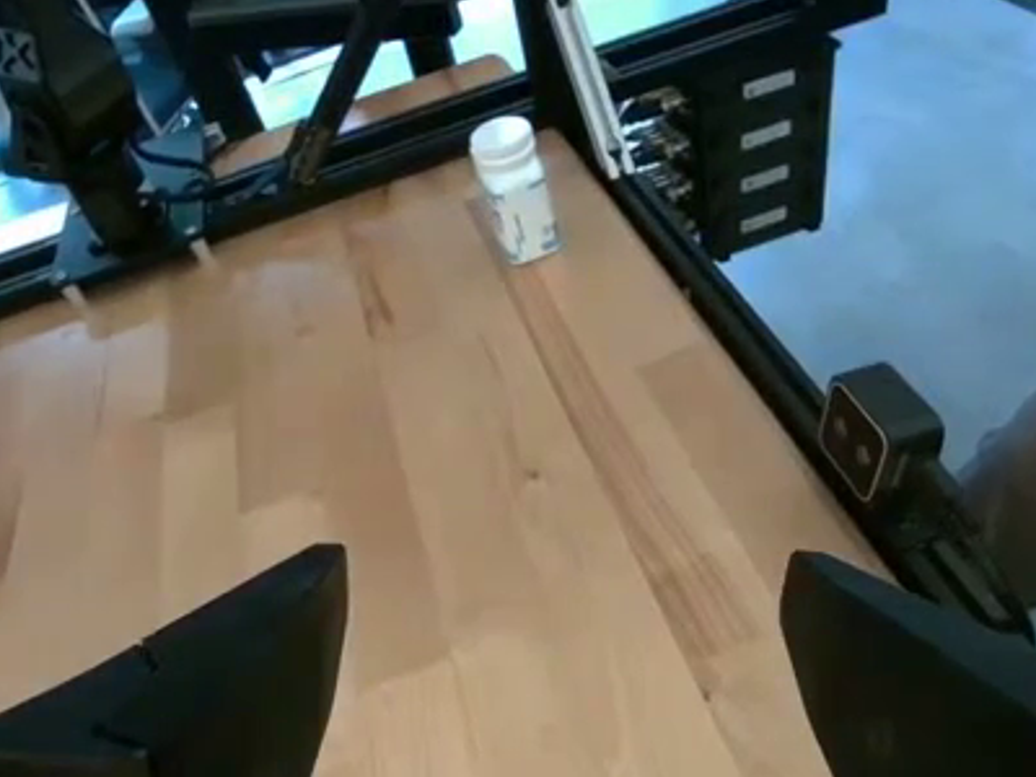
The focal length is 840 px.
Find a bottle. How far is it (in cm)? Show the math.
Location: (503, 138)
Endpoints: (497, 120), (532, 261)
Apparent size = √((532 − 497)² + (261 − 120)²) = 145 px
Real size ≈ 9.2 cm
Depth = focal length × real size ÷ apparent size = 840 × 9.2 ÷ 145 = 53.3 cm
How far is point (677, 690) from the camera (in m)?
0.34
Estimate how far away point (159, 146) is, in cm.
72.1
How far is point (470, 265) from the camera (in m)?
0.58
